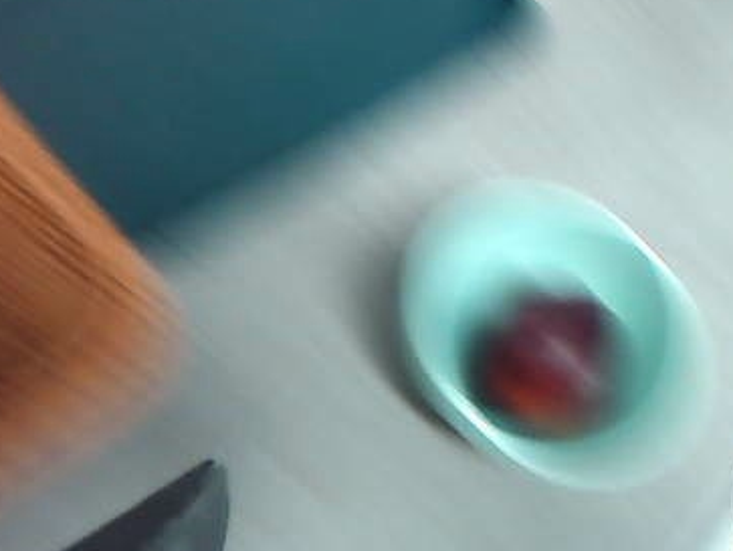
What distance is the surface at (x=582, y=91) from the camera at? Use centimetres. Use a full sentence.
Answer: The image puts the surface at (x=582, y=91) at a depth of 49.3 cm.
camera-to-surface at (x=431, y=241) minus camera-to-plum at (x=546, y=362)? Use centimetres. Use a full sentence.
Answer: Behind the plum at (x=546, y=362), at a greater camera distance, sits the surface at (x=431, y=241), by 7.2 cm.
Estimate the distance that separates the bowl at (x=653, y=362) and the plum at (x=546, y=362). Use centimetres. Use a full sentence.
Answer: The distance of the bowl at (x=653, y=362) from the plum at (x=546, y=362) is about 6.2 cm.
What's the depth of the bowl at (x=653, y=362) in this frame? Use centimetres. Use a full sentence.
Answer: From the viewpoint of this photo, the bowl at (x=653, y=362) is 38.9 cm away.
